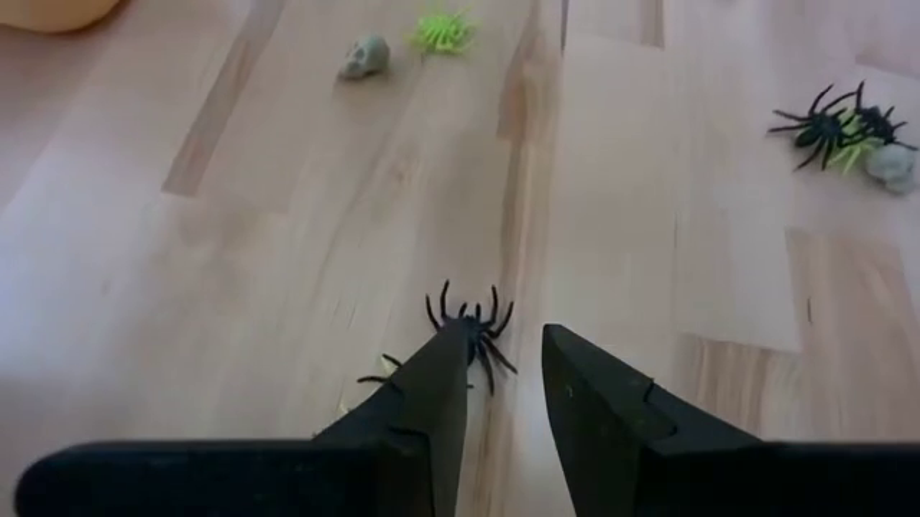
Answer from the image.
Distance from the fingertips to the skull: 12.8 cm.
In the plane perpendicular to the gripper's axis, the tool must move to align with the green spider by 1.7 cm left and 8.0 cm up.
